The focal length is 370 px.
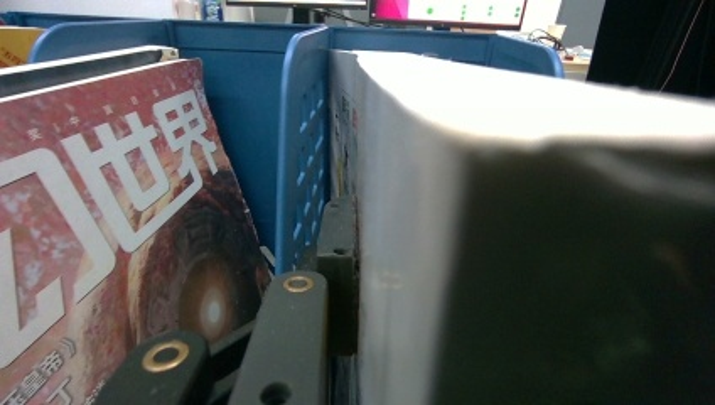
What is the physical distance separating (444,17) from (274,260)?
1.488 metres

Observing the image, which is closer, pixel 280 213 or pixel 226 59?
pixel 280 213

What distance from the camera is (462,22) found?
1.450m

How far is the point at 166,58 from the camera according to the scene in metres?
0.166

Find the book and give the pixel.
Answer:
(471,210)

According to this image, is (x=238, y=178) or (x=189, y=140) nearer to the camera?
(x=189, y=140)

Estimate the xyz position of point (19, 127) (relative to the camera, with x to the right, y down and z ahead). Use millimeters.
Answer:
(-85, -19, 92)

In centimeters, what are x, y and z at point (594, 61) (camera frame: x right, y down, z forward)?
(60.5, -35.8, 92.3)

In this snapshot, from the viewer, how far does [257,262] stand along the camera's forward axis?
21.5cm

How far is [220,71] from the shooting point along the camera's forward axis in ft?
0.629

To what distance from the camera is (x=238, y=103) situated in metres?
0.199

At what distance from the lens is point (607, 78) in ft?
3.047

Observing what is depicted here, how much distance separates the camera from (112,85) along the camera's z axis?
4.85 inches

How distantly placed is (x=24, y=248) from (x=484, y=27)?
163.8cm

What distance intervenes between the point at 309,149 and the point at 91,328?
9.4cm

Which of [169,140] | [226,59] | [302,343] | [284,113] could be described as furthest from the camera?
[226,59]

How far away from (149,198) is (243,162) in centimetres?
8.7

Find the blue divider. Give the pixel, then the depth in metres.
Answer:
(301, 144), 0.133 metres

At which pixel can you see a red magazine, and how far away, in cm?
(127, 220), 12.1 cm

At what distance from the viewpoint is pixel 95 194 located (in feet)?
0.361
